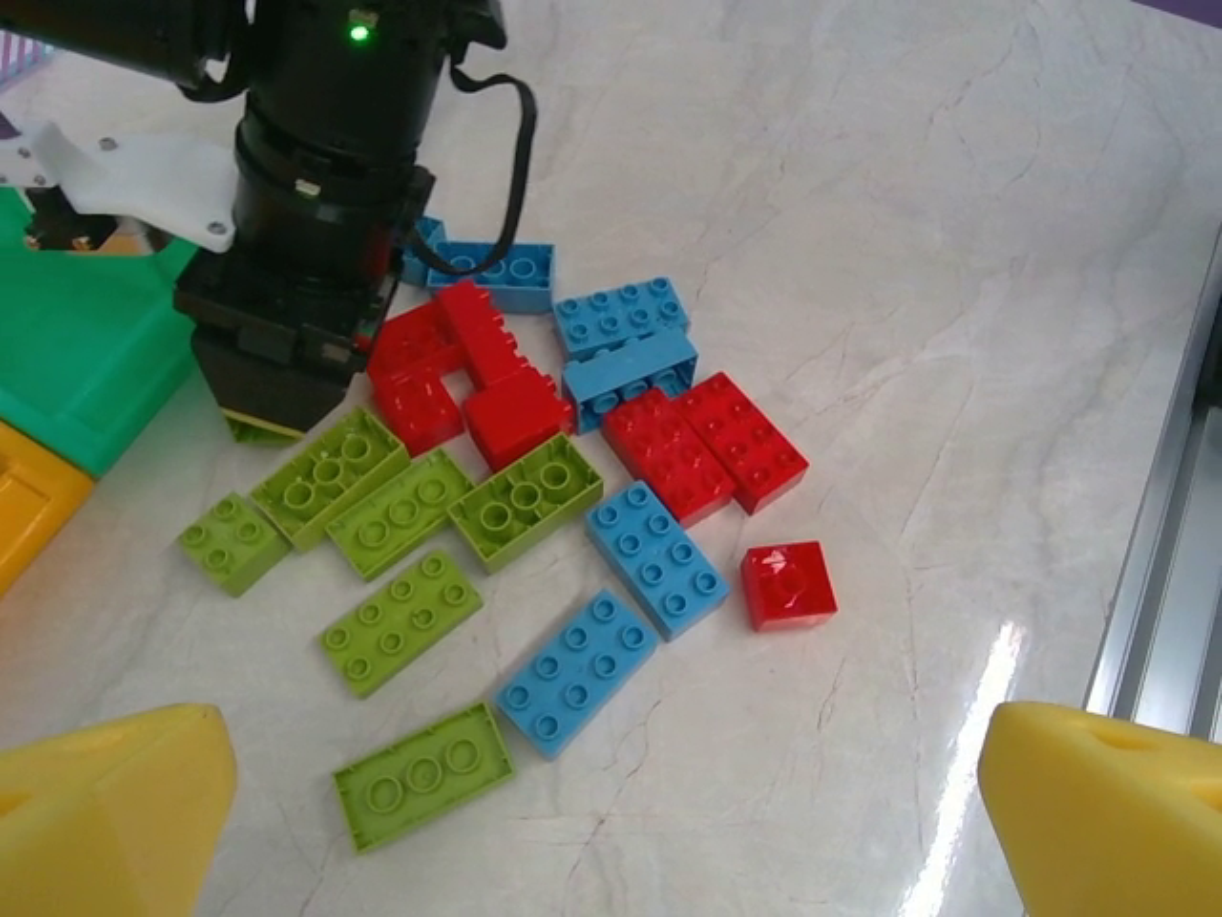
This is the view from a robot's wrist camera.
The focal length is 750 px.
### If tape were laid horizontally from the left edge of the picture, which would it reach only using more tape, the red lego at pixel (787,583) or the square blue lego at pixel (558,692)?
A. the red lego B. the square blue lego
A

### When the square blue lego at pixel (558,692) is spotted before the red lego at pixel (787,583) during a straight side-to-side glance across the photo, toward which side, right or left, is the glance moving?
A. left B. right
B

